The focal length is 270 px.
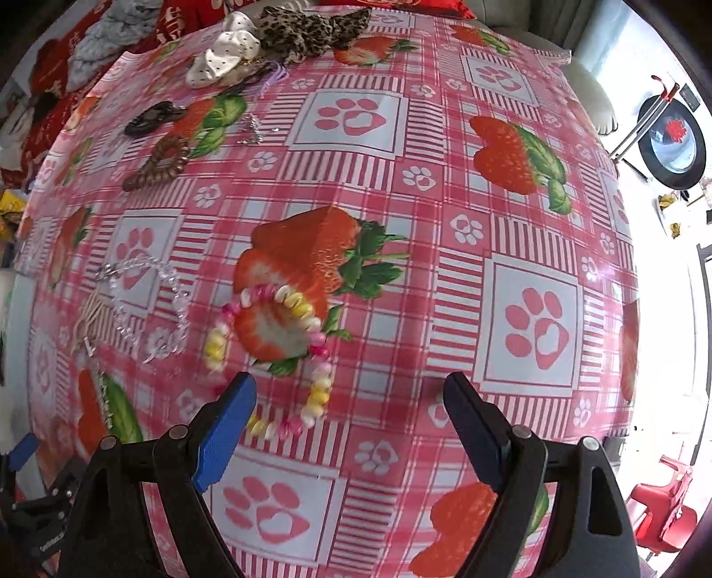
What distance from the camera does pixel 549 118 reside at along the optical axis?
0.509ft

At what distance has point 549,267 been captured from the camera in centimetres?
12.8

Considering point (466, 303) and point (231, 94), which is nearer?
point (466, 303)

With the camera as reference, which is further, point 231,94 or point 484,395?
point 231,94

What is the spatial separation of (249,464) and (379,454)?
0.213 feet

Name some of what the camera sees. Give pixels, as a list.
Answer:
- clear crystal bracelet (147, 306)
- white scrunchie (222, 58)
- leopard scrunchie (311, 29)
- pink-and-yellow bead bracelet (276, 355)

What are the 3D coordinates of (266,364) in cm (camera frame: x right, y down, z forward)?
(-3.9, 2.9, 12.3)

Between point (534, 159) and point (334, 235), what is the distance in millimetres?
159

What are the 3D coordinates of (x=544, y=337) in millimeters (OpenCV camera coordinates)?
(106, 18, 121)

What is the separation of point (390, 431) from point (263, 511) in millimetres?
81

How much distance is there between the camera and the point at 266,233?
0.451ft

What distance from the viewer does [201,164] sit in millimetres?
152

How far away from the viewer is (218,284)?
13.3cm

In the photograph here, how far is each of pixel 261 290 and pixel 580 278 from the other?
190 millimetres

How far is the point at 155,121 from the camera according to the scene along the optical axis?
16.2 cm

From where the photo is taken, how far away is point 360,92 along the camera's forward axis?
0.160 m

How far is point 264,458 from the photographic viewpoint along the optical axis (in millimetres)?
114

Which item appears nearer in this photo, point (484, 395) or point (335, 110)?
point (484, 395)
